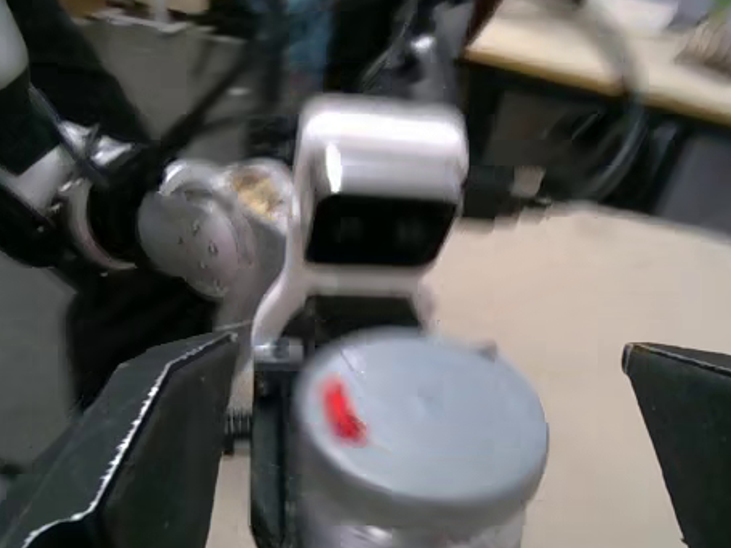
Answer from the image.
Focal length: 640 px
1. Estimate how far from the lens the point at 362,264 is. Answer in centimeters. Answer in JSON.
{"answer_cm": 18.0}
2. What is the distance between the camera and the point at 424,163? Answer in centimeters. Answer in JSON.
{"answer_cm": 16.3}
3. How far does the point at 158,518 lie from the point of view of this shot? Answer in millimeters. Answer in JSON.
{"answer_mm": 68}
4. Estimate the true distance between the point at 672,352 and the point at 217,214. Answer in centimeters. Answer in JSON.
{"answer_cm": 23.6}
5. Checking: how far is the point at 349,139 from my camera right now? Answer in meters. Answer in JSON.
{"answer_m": 0.162}
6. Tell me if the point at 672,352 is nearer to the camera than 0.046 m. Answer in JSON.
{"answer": false}
